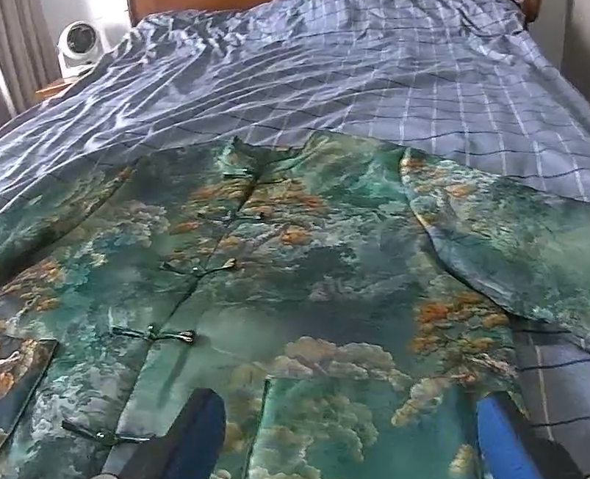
Comparing pixel (x=211, y=347) with pixel (x=296, y=244), the object at greater depth is pixel (x=296, y=244).
By my estimate, pixel (x=528, y=39) is 111.2 cm from the camera.
By my estimate, pixel (x=267, y=99) is 91.1 cm from the camera.
The distance from the camera to pixel (x=406, y=175) is 51.3 cm.
The distance from pixel (x=302, y=78) to pixel (x=211, y=347) is 83.6 cm.
